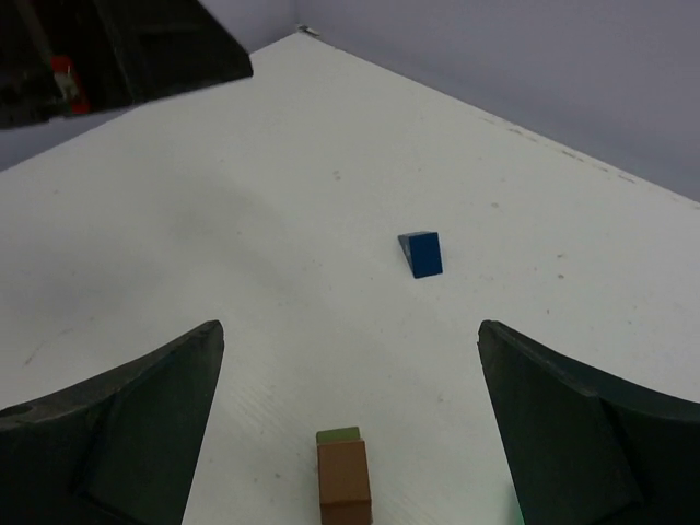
> What's the grasp width for the blue block @ (421, 245)?
33 mm
> How far from the camera would you say the brown-orange block @ (343, 473) is?
256 mm
> Camera distance of the blue block @ (421, 245)?
411 mm
